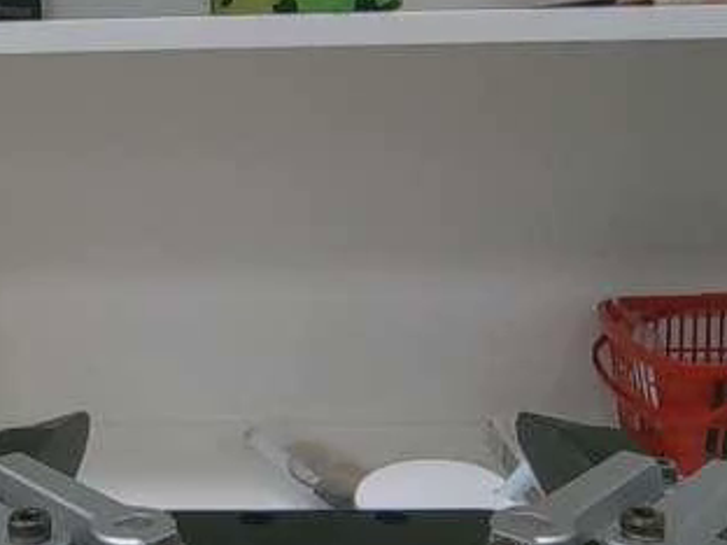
What's the depth of the point at (101, 383) in this frame (centimeters)? Answer: 80.3 cm
How far is the point at (138, 194) from the point at (129, 406) (centimeters)? Answer: 19.2 cm
What depth would a depth sensor at the camera report for the point at (138, 194) (centimeters)? Answer: 76.6 cm
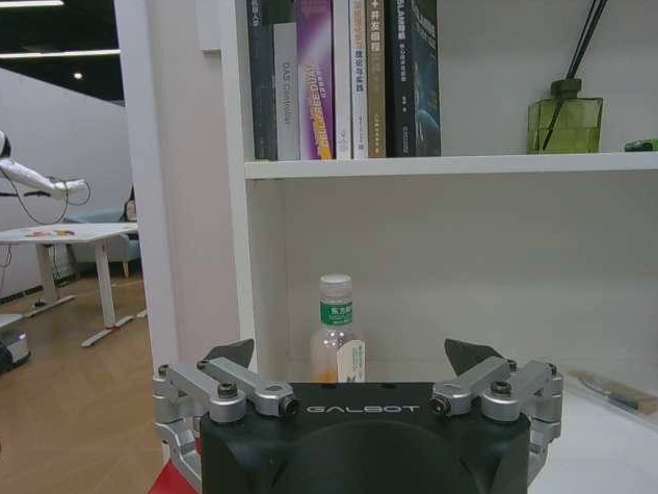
What's the depth of the point at (532, 320) in this frame (centimeters)? Answer: 70.7 cm
How far is the point at (575, 483) from the point at (532, 320) (centimeters)? Answer: 33.0 cm
What depth would a depth sensor at the camera report for the point at (457, 148) (centimeters)? Answer: 66.4 cm
